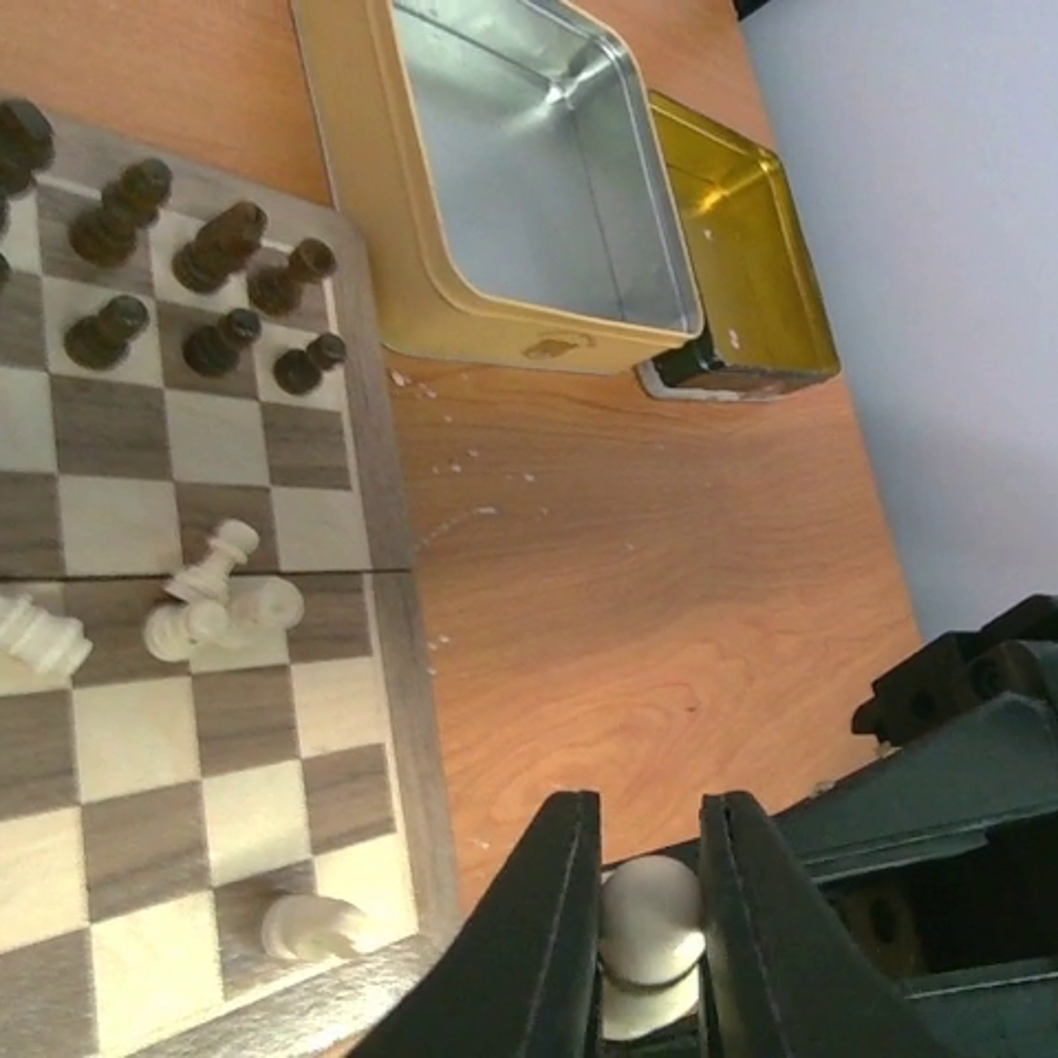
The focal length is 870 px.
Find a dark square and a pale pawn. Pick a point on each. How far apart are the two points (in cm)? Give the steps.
Dark square: pixel (146, 838), depth ≈ 22.7 cm
Pale pawn: pixel (42, 640), depth ≈ 20.4 cm
Offset across the image ≈ 5.7 cm
Depth offset = 22.7 - 20.4 = 2.3 cm
Total distance = √(offset across the image² + depth offset²) = √(5.7² + 2.3²) = 6.1 cm
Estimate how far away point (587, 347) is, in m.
0.426
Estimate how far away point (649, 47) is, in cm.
62.2
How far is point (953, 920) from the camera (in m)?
0.157
